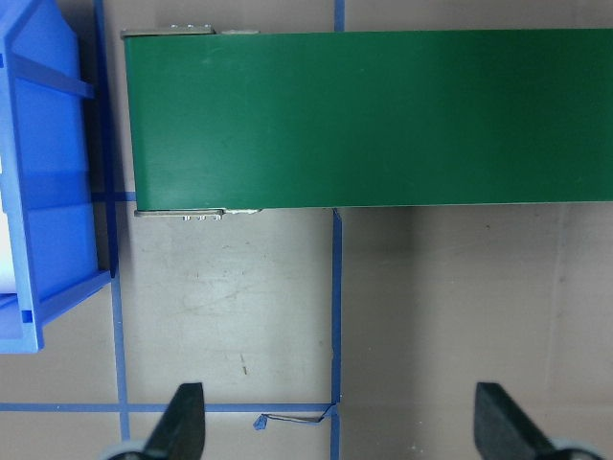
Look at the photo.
- Is the point at (32, 334) nearer to the point the photo was taken from than the point at (190, 231)? Write 1 for yes and 0 for no.
- 1
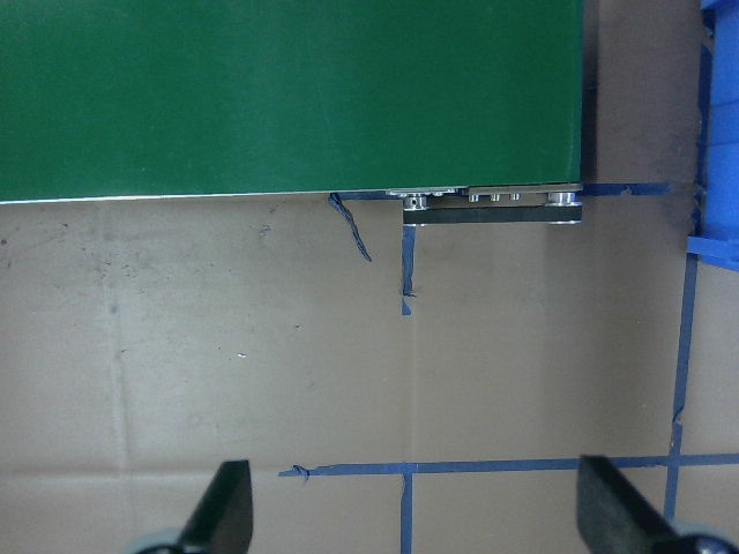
- Is the point at (348, 311) nearer to the point the photo was taken from than the point at (338, 44)? Write 1 for yes and 0 for no.
- 0
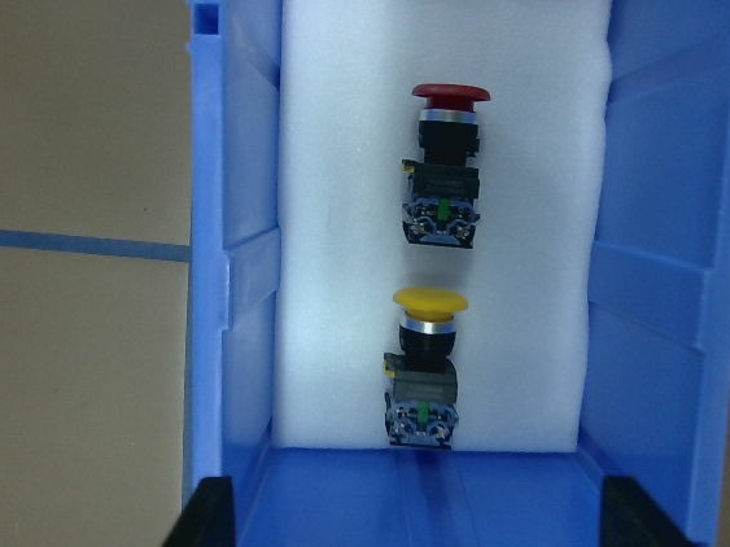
- Is the point at (493, 112) nearer to the point the photo was taken from than the point at (659, 211)? Write 1 for yes and 0 for no.
- 0
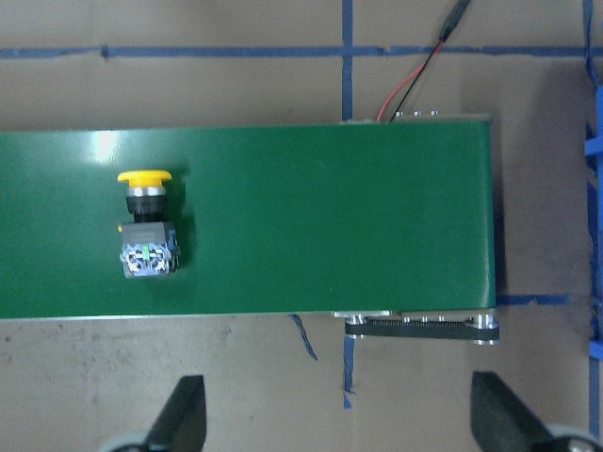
- Is the point at (422, 359) nearer to the point the photo was taken from than the point at (359, 124)? Write 1 for yes and 0 for no.
- 0
